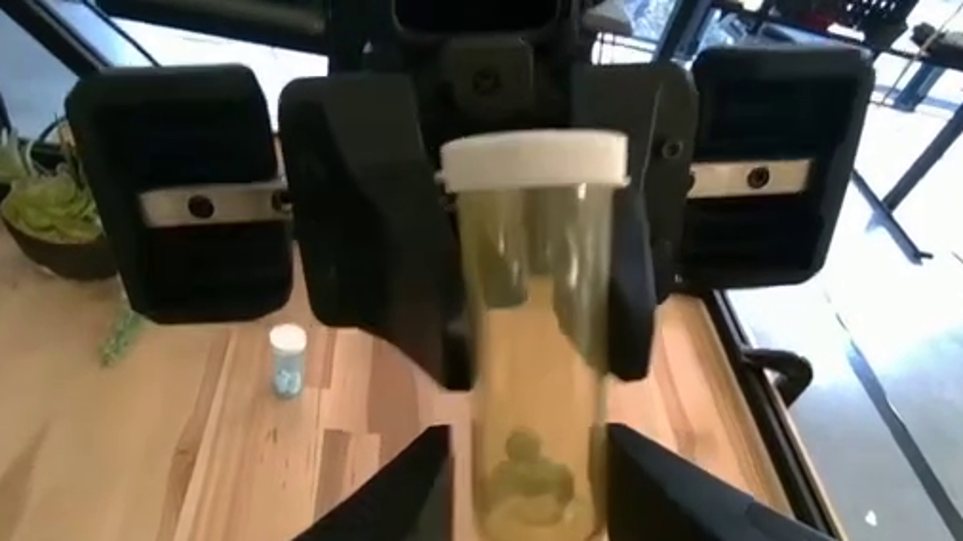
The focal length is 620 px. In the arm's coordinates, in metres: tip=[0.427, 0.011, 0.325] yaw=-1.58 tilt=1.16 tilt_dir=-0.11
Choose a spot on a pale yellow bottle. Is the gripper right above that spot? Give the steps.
Pale yellow bottle: at (533, 180)
Spot straight below the gripper: (536, 447)
Error right in the image: about -0.013 m
Error up in the image: about 0.012 m
Image right, in the arm's axes = (cos(yaw), sin(yaw)) = (cos(-1.58), sin(-1.58)) = (-0.009, -1.000)
Image up, in the arm's axes = (-sin(yaw), cos(yaw)) = (1.000, -0.009)
Move = error right * image right + error up * image up = -0.013 * (-0.009, -1.000) + 0.012 * (1.000, -0.009) = (0.012, 0.013) m
New position = tip + move = (0.427, 0.011) + (0.012, 0.013) = (0.439, 0.024) m
Length of the move = sqrt(0.012^2 + 0.013^2) = 0.018 m
Lined up (within 0.02 m)? 0.018 < 0.02, so yes
